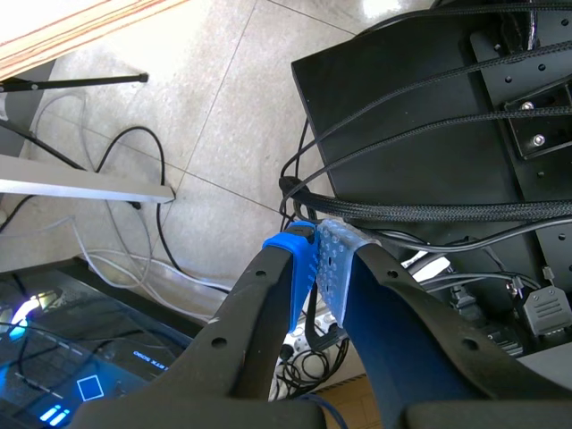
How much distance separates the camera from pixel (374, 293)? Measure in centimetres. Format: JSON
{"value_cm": 8.9}
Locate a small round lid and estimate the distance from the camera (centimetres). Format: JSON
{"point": null, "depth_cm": null}
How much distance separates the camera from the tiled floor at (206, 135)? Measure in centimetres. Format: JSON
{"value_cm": 87.1}
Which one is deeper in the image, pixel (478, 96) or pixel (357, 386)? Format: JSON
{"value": "pixel (357, 386)"}
